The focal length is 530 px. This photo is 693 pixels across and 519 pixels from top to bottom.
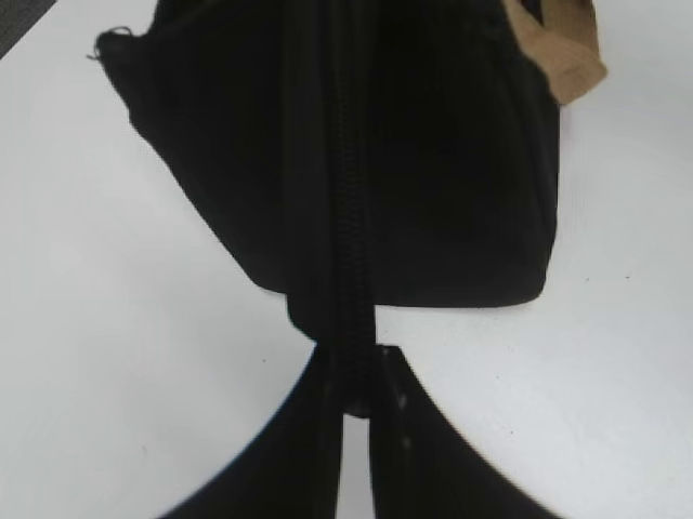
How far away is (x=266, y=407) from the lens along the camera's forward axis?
278 millimetres

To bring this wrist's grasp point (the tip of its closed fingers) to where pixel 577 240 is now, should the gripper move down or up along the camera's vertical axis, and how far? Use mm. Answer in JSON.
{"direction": "up", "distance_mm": 34}

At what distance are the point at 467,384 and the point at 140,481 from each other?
0.18 meters

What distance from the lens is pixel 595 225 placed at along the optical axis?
25.9 cm

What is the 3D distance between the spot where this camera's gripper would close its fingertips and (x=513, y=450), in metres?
0.16

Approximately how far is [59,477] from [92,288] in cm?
10.6

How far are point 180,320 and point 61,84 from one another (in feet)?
0.65

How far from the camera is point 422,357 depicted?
265mm

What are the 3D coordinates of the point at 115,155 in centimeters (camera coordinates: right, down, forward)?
(-15.1, -5.8, 34.6)

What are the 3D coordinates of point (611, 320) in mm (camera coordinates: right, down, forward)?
(121, 35, 247)

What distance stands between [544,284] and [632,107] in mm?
101

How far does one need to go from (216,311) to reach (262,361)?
0.04 metres

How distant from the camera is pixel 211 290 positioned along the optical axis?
0.30 metres

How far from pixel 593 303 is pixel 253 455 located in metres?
0.22

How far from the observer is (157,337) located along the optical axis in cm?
30.4

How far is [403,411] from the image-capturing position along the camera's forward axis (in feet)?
0.29

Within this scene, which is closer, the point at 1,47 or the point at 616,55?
the point at 616,55

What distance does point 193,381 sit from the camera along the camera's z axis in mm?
292

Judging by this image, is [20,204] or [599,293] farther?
[20,204]

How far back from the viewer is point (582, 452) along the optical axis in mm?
236

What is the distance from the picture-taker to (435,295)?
0.27 metres

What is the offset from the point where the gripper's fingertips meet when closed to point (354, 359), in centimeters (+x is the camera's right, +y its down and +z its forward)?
(-0.1, -0.9, -1.2)

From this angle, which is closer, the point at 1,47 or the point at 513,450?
the point at 513,450

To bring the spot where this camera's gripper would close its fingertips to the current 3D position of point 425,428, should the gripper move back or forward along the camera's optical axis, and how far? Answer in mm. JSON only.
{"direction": "back", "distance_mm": 37}

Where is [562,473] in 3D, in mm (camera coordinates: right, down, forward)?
(94, 101, 236)
